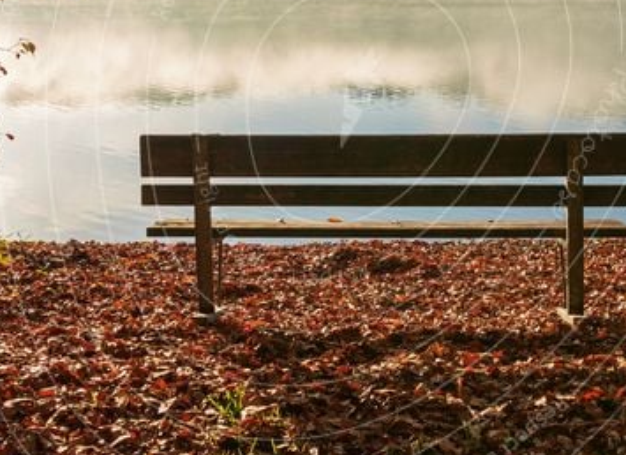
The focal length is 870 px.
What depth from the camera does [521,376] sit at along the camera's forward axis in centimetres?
550

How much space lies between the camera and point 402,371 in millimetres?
5666

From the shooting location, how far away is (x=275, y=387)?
541 cm

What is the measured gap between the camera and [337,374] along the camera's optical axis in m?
5.67

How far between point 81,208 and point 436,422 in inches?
531

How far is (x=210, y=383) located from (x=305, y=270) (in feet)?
13.9

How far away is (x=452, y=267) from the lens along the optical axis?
31.0 feet

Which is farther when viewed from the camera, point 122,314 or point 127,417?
point 122,314

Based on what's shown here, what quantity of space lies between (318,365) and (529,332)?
5.68 ft

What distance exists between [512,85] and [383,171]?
4038 cm

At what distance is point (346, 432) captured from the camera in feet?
15.8

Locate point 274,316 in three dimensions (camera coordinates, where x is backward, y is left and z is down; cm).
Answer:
(-737, 31, 73)

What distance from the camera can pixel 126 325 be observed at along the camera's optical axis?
685cm

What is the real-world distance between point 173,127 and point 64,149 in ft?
24.1

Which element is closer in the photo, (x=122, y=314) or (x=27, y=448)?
(x=27, y=448)

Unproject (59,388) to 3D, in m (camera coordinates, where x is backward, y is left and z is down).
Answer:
(-5.29, 1.48, 0.93)

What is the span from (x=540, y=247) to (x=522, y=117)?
2292 cm

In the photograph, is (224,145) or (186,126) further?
(186,126)

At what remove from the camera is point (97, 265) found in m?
9.58

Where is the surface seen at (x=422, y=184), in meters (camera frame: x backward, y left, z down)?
(-7.20, -0.92, -0.36)

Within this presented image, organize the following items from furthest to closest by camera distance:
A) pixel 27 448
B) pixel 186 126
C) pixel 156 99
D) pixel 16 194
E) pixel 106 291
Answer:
pixel 156 99 → pixel 186 126 → pixel 16 194 → pixel 106 291 → pixel 27 448

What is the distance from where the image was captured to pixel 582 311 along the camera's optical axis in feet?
22.6

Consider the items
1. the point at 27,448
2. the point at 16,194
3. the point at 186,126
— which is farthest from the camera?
the point at 186,126
